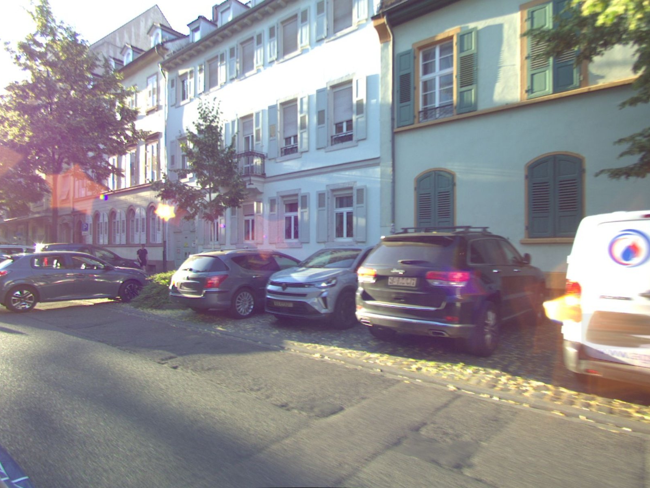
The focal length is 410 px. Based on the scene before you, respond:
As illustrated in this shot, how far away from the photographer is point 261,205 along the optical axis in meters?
17.4

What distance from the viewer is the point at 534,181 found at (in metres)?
10.8

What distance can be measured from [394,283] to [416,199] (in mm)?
7709

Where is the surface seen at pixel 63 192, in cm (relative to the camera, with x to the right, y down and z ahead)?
(-2175, -412, 3293)

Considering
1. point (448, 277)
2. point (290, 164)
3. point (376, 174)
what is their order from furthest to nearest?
point (290, 164)
point (376, 174)
point (448, 277)

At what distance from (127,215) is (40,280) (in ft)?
56.1

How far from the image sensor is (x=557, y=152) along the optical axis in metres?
10.5

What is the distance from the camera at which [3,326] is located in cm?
740

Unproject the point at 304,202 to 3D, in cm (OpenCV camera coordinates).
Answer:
(-82, -158, 1587)

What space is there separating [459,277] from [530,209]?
6856 millimetres

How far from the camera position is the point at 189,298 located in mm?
8202

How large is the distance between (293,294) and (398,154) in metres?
7.68

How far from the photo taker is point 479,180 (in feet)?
38.4

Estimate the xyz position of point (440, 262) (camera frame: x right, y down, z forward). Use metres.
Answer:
(1.51, 0.23, 5.34)

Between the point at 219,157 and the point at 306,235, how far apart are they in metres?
5.26

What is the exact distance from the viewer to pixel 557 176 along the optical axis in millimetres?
10484

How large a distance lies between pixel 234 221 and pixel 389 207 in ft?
26.5

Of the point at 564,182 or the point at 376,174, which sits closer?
the point at 564,182

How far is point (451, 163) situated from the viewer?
40.1ft

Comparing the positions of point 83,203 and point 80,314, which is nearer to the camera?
point 80,314

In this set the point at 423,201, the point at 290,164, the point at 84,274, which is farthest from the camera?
the point at 290,164

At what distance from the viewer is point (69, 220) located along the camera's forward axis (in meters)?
31.1

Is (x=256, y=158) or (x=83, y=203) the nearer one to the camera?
(x=256, y=158)
